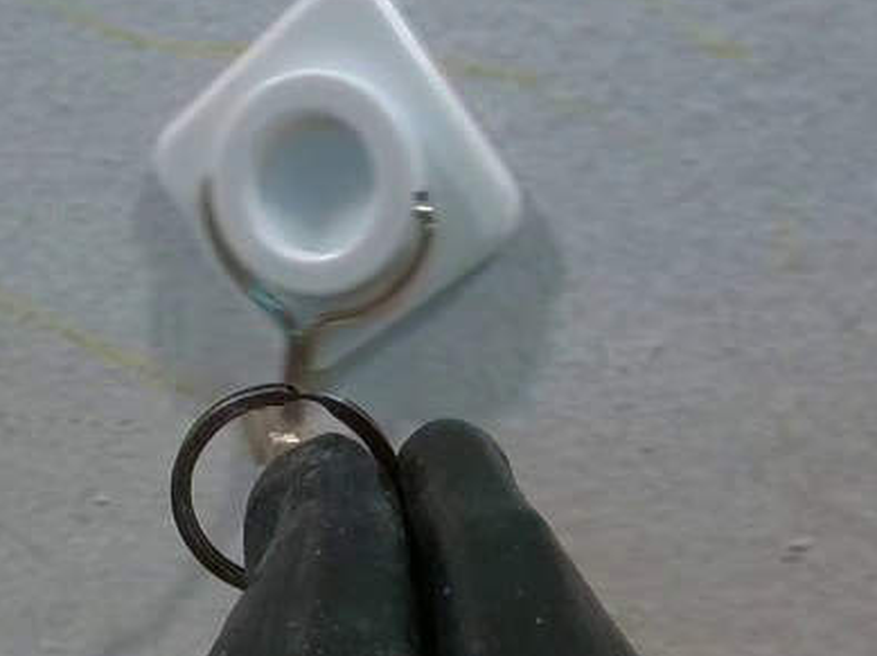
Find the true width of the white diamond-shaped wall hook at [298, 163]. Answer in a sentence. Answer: For the white diamond-shaped wall hook at [298, 163], the width is 4.0 centimeters.
